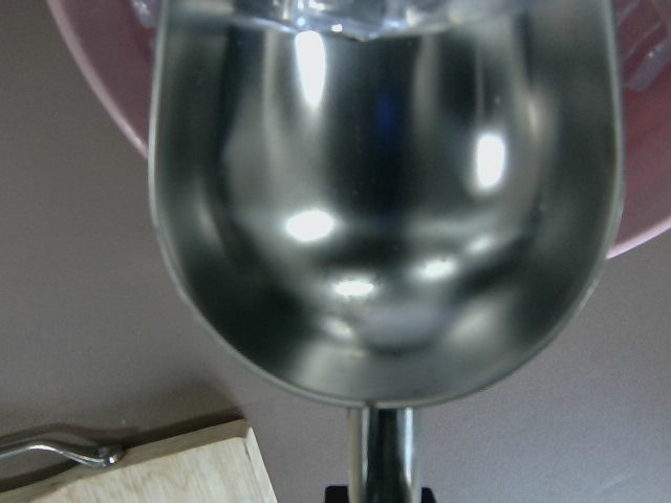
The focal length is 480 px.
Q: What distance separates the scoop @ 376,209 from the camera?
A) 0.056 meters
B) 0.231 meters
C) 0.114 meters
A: C
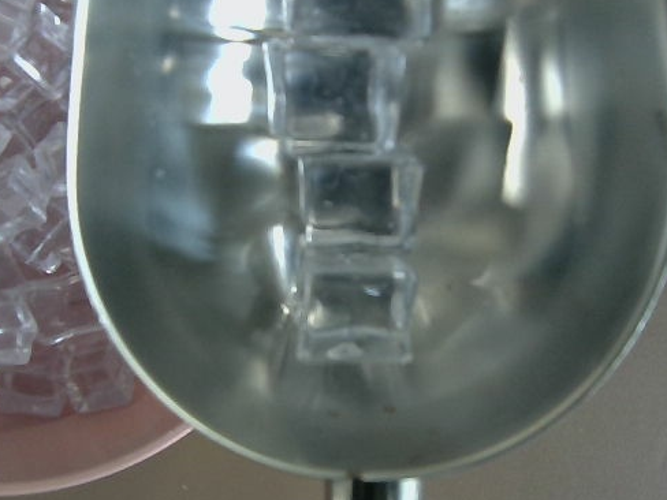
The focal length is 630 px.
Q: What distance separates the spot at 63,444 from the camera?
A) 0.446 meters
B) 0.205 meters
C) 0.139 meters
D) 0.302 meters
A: B
